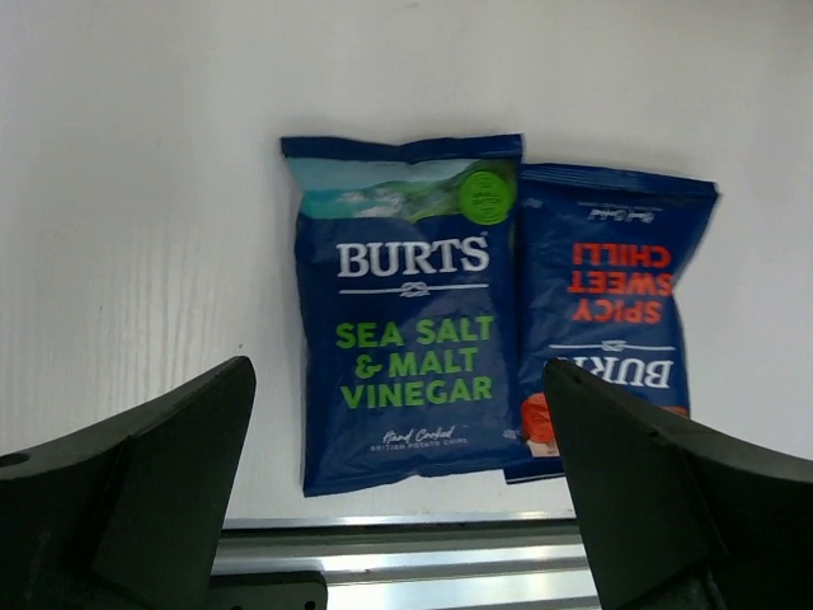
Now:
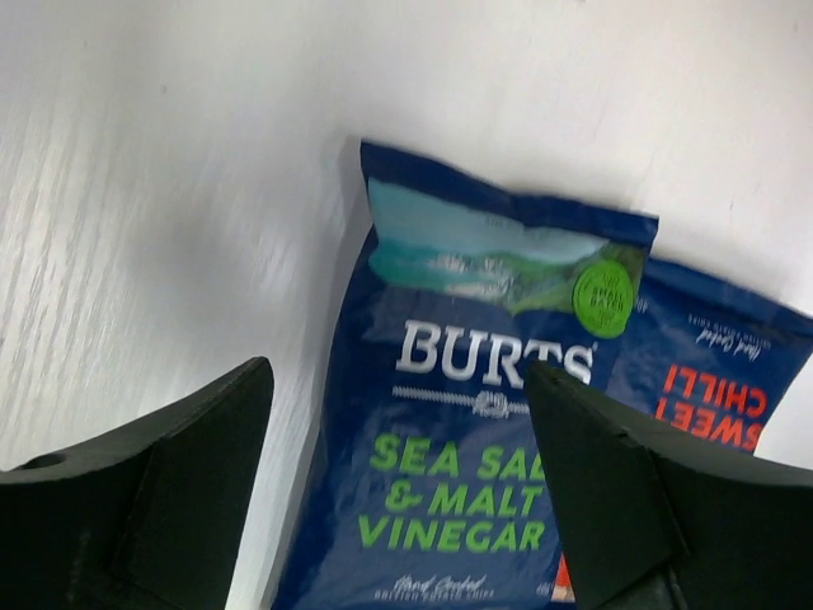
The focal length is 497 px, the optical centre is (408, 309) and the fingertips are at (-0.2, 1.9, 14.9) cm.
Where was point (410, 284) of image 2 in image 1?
[329, 217]
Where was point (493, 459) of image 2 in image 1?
[427, 329]
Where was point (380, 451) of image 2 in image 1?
[341, 335]
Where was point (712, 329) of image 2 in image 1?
[601, 208]
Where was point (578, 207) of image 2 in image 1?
[450, 141]
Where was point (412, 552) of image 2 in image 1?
[388, 409]
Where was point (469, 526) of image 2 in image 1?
[426, 384]
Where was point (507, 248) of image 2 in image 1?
[393, 179]
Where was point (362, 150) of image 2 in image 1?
[282, 143]
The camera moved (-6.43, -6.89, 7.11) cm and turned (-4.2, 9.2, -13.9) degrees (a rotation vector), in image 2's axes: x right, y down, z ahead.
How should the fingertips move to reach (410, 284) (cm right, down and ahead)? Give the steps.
In image 1: (329, 217)
Lens distortion: small
With the camera's turn undone = (329, 217) rotated by (4.2, -9.2, 13.9) degrees = (274, 148)
Parallax in x = 274 − 410 = -136 px
Pixels from centre = 274 − 408 = -134 px
Depth = (focal length × move right − pixels from centre × move ahead) / parallax = (497 × (-6.43) − (-134) × 7.11) / (-136) = (-3195.71 − (-952.74)) / (-136) = -2242.97 / (-136) = 16.5 cm
Right of the camera = (x − centre x) × depth / focal length = (410 − 408) × 16.5 / 497 = 0.1 cm
Down from the camera = (y − centre y) × depth / focal length = (284 − 309) × 16.5 / 497 = -0.8 cm
From the fingertips = (right, down, depth) − fingertips = (0.1, -0.8, 16.5) − (-0.2, 1.9, 14.9) = (0.3, -2.7, 1.6) cm
Between the fingers? no
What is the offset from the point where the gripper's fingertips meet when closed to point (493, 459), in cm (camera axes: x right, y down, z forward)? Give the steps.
In image 1: (427, 329)
Lens distortion: small
With the camera's turn undone = (427, 329) rotated by (4.2, -9.2, 13.9) degrees = (347, 287)
Parallax in y = 287 − 459 = -172 px
Pixels from centre = 287 − 309 = -22 px
Depth = (focal length × move down − pixels from centre × move ahead) / parallax = (497 × (-6.89) − (-22) × 7.11) / (-172) = (-3424.33 − (-156.42)) / (-172) = -3267.91 / (-172) = 19.0 cm
Right of the camera = (x − centre x) × depth / focal length = (493 − 408) × 19.0 / 497 = 3.2 cm
Down from the camera = (y − centre y) × depth / focal length = (459 − 309) × 19.0 / 497 = 5.7 cm
From the fingertips = (right, down, depth) − fingertips = (3.2, 5.7, 19.0) − (-0.2, 1.9, 14.9) = (3.4, 3.8, 4.1) cm
Between the fingers? no
